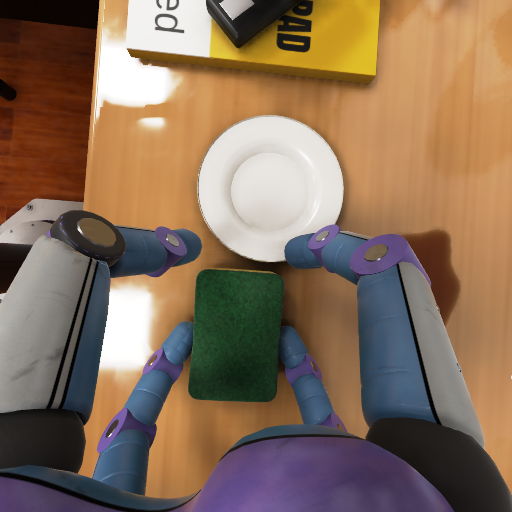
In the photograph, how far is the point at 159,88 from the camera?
0.644 feet

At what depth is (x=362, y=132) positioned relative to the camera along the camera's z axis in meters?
0.21

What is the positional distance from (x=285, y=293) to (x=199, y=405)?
121mm

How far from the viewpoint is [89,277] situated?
6.6 centimetres

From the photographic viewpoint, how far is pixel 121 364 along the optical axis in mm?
193

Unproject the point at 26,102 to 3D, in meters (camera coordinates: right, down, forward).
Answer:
(-0.924, -0.618, 0.924)

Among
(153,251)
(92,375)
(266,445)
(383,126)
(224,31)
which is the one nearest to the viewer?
(266,445)

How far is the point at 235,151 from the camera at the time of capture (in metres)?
0.19

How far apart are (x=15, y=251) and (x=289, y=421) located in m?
0.88

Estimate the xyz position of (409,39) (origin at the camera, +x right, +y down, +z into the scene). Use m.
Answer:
(0.140, -0.197, 0.209)

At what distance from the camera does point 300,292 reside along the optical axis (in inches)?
7.95

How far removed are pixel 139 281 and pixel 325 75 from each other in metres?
0.24

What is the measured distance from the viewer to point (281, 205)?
0.20 meters

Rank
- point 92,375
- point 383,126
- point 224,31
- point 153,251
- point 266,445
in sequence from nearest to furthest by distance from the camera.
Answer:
point 266,445
point 92,375
point 153,251
point 224,31
point 383,126

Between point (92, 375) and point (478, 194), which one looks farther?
point (478, 194)

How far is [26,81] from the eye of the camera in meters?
0.92

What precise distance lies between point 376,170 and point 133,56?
0.23 meters

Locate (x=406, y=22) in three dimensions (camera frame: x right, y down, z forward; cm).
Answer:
(13.7, -21.3, 20.9)

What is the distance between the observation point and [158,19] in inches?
7.35

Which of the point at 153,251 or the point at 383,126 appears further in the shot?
the point at 383,126

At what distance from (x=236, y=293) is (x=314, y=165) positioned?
0.403 ft

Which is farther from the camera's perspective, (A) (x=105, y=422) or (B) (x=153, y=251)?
(A) (x=105, y=422)

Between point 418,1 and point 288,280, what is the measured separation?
0.28m
